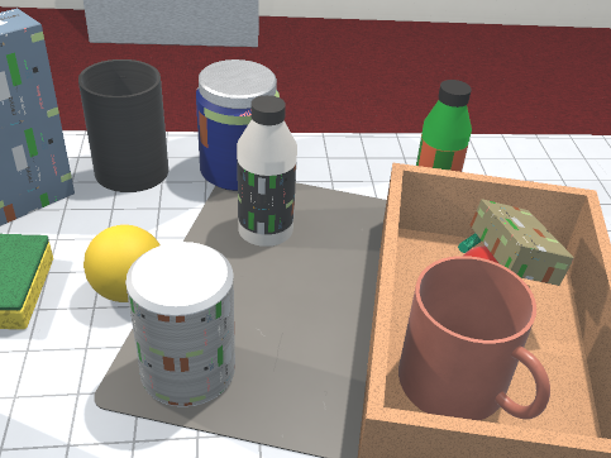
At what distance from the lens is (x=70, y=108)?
7.655ft

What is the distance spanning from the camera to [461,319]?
0.600 m

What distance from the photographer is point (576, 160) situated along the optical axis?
2.807ft

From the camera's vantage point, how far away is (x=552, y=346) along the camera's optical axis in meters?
0.615

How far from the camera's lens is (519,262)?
56.7cm

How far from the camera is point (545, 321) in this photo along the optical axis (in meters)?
0.637

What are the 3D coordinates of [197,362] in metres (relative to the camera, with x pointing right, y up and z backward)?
(-0.077, -0.097, -0.521)

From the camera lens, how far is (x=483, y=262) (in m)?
0.555

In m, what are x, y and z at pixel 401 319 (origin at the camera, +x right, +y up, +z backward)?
(0.086, -0.081, -0.632)

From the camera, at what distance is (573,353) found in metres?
0.610

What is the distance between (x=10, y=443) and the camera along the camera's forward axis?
52.8 cm

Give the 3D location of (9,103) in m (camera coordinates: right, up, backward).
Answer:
(-0.259, 0.111, -0.650)
